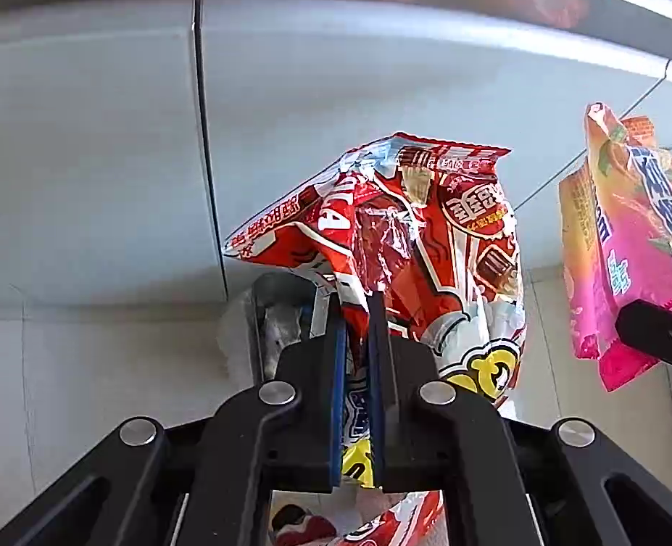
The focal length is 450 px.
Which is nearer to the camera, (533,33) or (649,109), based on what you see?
(533,33)

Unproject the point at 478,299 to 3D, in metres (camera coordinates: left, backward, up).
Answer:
(-0.043, -0.133, -0.009)

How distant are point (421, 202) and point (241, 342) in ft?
1.83

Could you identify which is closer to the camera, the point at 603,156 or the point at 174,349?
the point at 603,156

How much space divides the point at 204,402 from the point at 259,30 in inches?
29.05

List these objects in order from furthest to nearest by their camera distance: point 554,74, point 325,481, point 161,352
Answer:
point 161,352, point 554,74, point 325,481

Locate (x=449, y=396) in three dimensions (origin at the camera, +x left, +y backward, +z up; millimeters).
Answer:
(-20, -78, -23)

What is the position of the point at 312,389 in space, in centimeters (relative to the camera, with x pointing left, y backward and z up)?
(0.5, -8.5, -2.3)

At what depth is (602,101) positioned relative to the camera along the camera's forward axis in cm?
30.6

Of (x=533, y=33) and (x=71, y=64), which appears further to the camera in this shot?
(x=533, y=33)

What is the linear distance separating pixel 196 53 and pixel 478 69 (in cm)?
17.7

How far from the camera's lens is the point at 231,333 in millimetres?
673

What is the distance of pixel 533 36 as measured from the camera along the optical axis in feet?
0.74

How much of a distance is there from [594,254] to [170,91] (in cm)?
24.8

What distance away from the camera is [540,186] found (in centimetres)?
47.1

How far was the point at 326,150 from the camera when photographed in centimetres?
34.1

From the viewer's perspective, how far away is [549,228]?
2.138ft

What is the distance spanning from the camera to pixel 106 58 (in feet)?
0.67

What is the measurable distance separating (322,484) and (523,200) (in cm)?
51.2

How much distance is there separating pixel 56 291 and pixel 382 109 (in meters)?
0.64

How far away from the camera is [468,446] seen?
0.07 metres

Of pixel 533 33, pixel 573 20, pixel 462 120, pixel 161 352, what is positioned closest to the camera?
pixel 573 20

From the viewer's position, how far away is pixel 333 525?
0.77 meters
